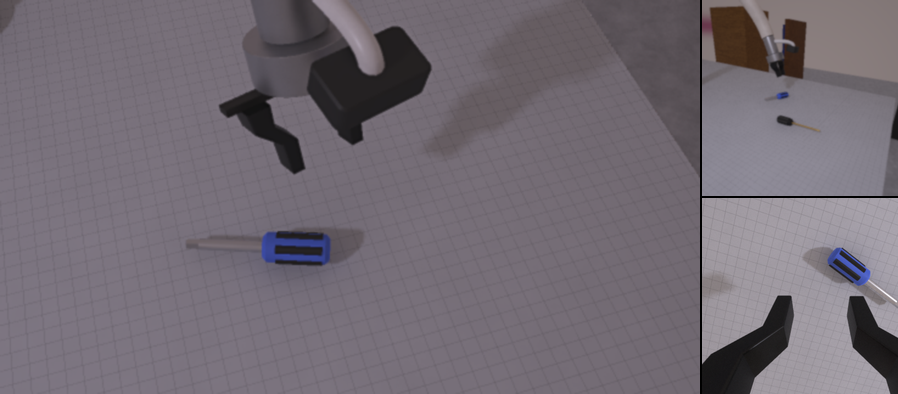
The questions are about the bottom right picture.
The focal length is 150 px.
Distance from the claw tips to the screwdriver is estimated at 3.0 in.
